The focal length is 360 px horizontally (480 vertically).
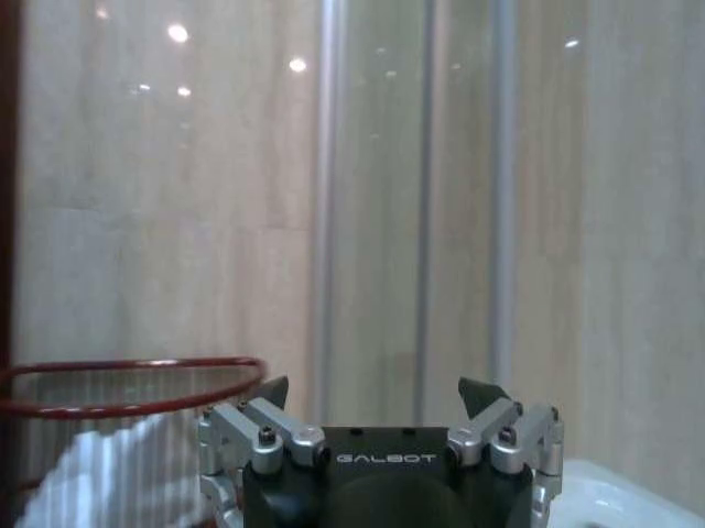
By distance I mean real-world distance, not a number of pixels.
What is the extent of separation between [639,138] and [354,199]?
0.766 meters

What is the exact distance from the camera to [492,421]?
0.146 m

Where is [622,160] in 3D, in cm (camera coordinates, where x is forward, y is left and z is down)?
(95.3, -71.6, -22.3)

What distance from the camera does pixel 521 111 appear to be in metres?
1.009

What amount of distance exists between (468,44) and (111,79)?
82.0 cm

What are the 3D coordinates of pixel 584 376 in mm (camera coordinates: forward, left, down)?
(995, -639, 223)

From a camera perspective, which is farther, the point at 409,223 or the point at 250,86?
the point at 409,223

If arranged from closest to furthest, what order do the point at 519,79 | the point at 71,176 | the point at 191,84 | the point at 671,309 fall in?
1. the point at 71,176
2. the point at 191,84
3. the point at 671,309
4. the point at 519,79

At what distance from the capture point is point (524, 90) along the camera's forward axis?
1.016 meters

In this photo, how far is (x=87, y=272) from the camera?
616 mm

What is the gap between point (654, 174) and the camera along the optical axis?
0.882 m

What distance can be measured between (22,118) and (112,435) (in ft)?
1.453

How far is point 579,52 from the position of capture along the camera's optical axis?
108.3 cm

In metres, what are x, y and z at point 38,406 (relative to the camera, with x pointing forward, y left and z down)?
(0.429, 0.387, 0.124)

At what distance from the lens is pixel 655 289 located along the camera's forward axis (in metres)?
0.848

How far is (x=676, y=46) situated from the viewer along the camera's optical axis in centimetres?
88.2

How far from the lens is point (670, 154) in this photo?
33.92 inches

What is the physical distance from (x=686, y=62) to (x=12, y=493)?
151.0 centimetres

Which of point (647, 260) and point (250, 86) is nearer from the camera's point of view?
point (250, 86)

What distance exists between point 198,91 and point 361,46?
0.363 meters

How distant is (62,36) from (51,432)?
504mm

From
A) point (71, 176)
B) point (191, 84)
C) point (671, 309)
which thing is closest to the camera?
point (71, 176)

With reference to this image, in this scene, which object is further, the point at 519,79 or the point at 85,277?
the point at 519,79
